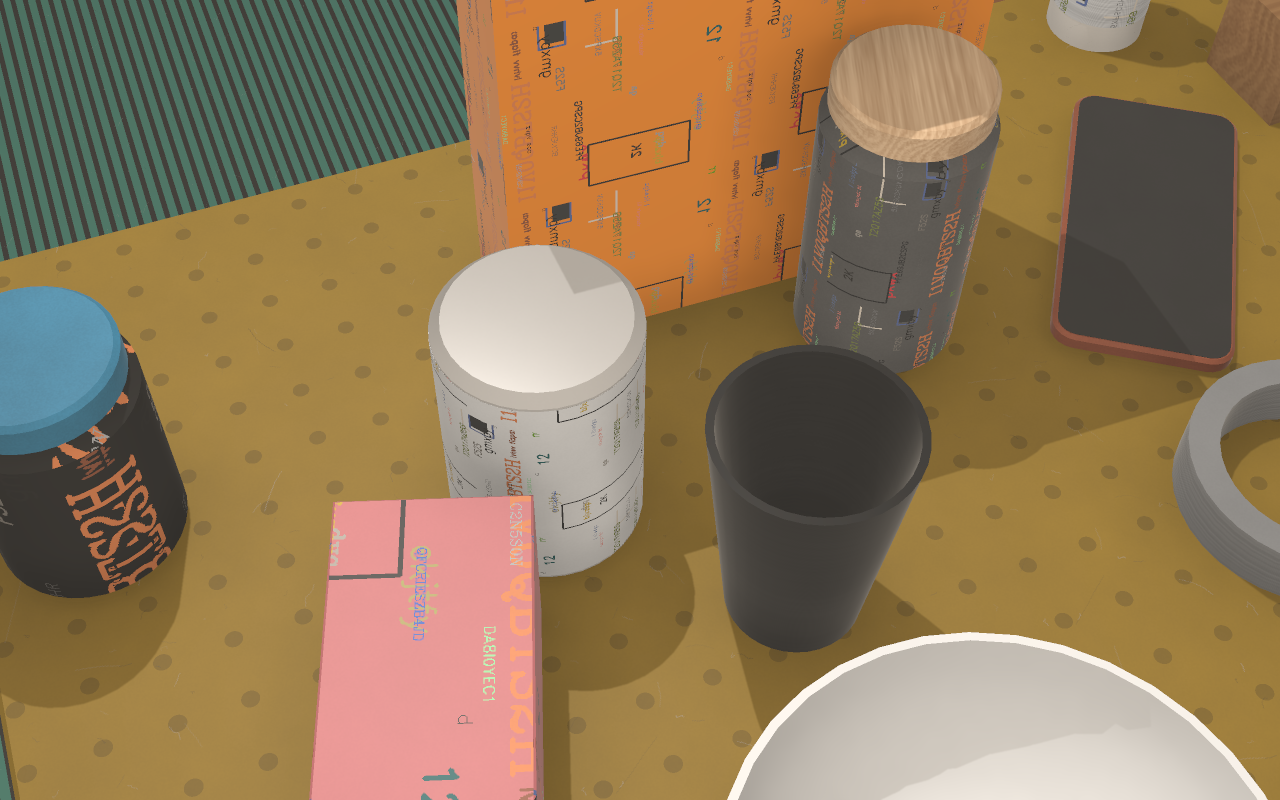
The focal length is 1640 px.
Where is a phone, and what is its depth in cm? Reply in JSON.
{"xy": [1148, 235], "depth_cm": 72.1}
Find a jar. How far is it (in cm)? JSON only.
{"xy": [896, 193], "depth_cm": 59.3}
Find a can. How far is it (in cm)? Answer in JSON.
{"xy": [545, 395], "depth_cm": 53.3}
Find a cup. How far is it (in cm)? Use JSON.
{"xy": [811, 464], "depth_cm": 59.8}
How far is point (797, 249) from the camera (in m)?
0.700
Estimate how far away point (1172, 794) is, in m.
0.528
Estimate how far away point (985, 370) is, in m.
0.683
